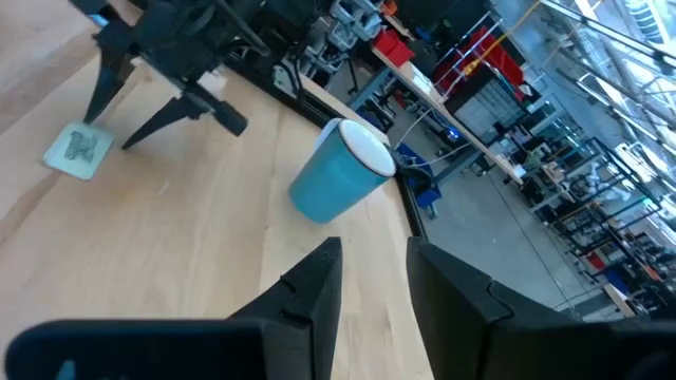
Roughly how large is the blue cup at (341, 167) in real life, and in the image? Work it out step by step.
True size ≈ 13.8 cm
Edge pixels: (299, 210), (374, 135)
Size in pixels = √((374 - 299)² + (210 - 135)²) = 106 px
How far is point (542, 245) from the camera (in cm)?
499.5
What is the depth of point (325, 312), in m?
0.070
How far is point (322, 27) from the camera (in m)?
2.042
